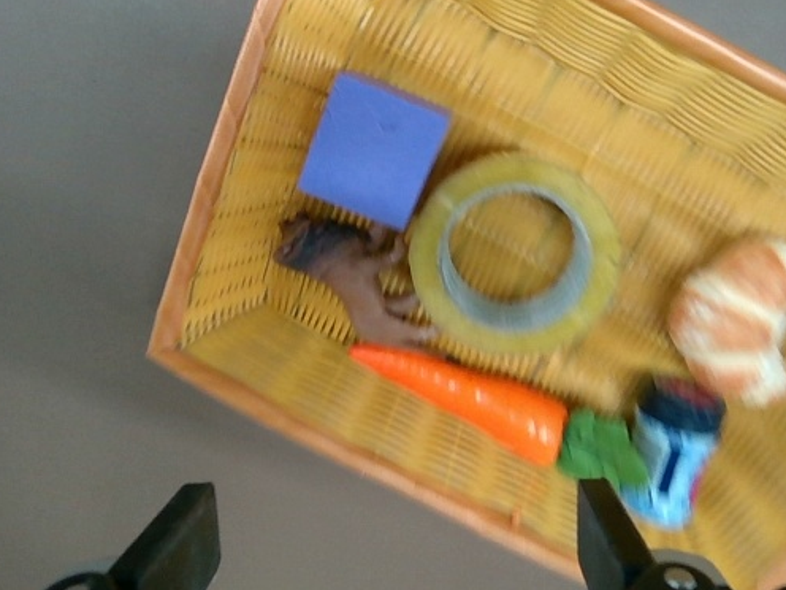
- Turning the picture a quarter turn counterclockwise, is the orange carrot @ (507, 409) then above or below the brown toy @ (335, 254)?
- above
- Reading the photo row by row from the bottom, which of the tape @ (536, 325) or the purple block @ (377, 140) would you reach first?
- the tape
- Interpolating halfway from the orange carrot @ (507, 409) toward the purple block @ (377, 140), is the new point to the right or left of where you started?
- left
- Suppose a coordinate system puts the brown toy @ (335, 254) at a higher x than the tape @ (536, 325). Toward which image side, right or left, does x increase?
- left
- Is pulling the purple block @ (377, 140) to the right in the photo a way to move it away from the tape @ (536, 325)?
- no
